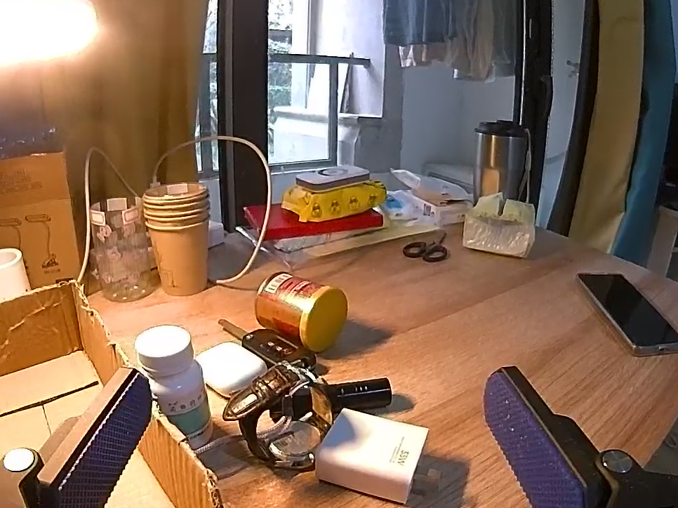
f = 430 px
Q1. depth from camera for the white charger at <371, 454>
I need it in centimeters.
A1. It's about 22.2 centimeters away.

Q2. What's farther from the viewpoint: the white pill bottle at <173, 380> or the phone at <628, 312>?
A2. Probably the phone.

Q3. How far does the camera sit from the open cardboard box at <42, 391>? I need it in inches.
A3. Close to 11.1 inches.

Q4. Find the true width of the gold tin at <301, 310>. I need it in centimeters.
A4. Just about 5.3 centimeters.

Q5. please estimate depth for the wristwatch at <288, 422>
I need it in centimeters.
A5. The depth is 26.4 centimeters.

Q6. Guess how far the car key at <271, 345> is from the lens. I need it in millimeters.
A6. I'd estimate 348 millimeters.

